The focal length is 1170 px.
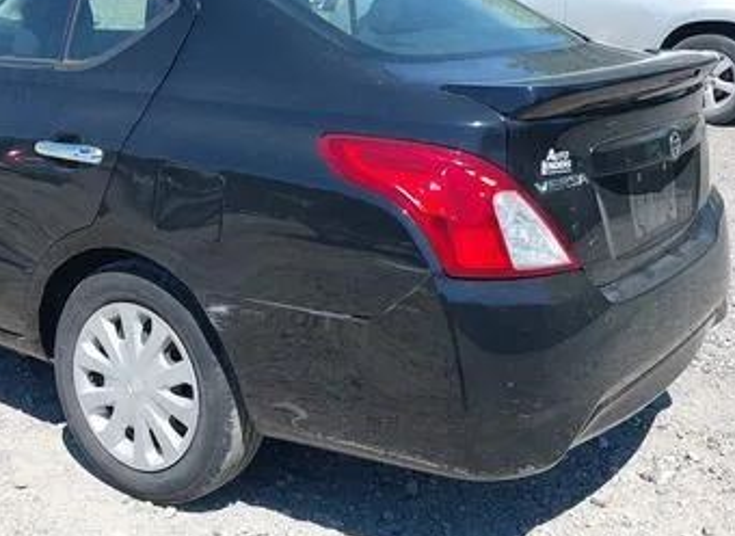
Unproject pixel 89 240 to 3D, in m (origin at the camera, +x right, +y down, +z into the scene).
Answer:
(-0.77, -0.07, 3.20)

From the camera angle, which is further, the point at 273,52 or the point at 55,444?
the point at 55,444

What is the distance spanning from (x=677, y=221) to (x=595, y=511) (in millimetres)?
879

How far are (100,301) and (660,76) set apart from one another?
65.3 inches

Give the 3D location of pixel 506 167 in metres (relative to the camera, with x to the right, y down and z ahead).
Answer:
(0.32, -0.24, 2.76)

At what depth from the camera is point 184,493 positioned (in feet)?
10.8

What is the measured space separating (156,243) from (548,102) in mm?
1066

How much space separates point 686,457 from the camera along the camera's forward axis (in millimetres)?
3924

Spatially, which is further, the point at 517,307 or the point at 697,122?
the point at 697,122

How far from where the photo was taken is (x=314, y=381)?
2.96m

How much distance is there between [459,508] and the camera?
11.6ft

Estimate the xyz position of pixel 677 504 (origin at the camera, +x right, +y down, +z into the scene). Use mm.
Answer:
(910, 696, 3638)

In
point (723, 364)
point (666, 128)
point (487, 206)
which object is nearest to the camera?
point (487, 206)

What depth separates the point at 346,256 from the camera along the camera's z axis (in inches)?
111

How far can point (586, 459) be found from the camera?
3860 millimetres

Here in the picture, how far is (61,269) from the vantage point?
335 centimetres

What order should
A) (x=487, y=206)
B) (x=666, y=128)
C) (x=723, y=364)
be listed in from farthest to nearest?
(x=723, y=364), (x=666, y=128), (x=487, y=206)

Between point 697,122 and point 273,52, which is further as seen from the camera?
point 697,122

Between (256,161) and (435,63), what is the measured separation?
0.56 m

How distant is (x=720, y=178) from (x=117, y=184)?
574 cm

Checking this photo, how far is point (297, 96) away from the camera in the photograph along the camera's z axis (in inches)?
115

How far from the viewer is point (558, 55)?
3.48 meters

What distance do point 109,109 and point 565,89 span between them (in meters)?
1.22
